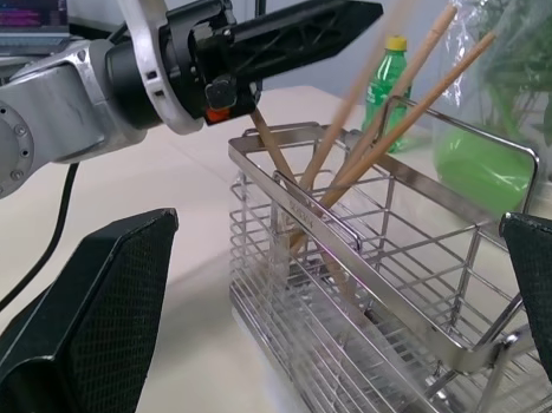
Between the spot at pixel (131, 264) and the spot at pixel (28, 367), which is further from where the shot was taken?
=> the spot at pixel (131, 264)
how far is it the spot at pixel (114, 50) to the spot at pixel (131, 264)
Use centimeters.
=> about 19.8 centimetres
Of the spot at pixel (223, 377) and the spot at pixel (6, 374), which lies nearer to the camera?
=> the spot at pixel (6, 374)
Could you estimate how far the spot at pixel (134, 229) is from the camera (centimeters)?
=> about 8.4 centimetres
